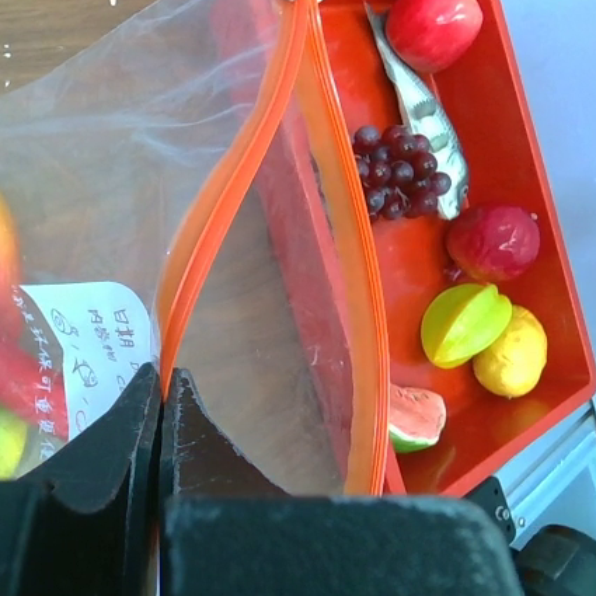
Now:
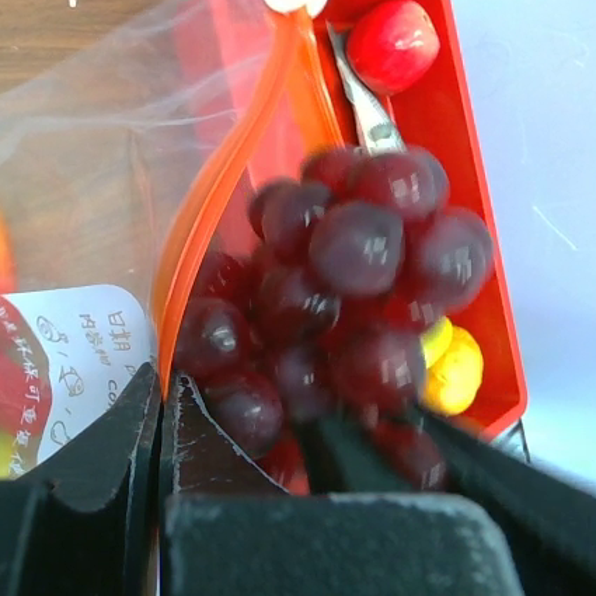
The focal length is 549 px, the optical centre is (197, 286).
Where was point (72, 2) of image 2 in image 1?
[112, 1]
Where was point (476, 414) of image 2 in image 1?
[541, 395]
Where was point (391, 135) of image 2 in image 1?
[436, 112]
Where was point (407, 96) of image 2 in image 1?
[451, 71]
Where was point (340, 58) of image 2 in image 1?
[379, 38]
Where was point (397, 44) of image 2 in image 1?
[438, 19]
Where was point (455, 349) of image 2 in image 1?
[515, 328]
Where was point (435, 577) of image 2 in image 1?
on the gripper
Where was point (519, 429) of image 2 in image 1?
[592, 411]
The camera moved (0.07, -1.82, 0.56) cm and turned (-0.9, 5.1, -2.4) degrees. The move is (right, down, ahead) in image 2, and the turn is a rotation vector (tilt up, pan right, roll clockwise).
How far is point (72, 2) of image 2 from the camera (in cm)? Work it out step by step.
Same point in image 1: (112, 1)
Lens distortion: small
Corrected for the turn = (112, 1) rotated by (0.9, -5.1, 2.4) degrees = (73, -19)
Shift in y = -19 - 2 = -21 px
Pixels from centre = -19 - 286 = -305 px
Depth = (focal length * move down - pixels from centre * move ahead) / shift = (549 * (-1.82) - (-305) * 0.56) / (-21) = (-999.18 - (-170.8)) / (-21) = -828.38 / (-21) = 39.4 cm
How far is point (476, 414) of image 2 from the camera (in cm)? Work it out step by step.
Same point in image 1: (541, 395)
Lens distortion: small
Corrected for the turn = (541, 395) rotated by (0.9, -5.1, 2.4) degrees = (471, 394)
Shift in y = 394 - 414 = -20 px
Pixels from centre = 394 - 286 = 108 px
Depth = (focal length * move down - pixels from centre * move ahead) / shift = (549 * (-1.82) - 108 * 0.56) / (-20) = (-999.18 - 60.48) / (-20) = -1059.66 / (-20) = 53.0 cm
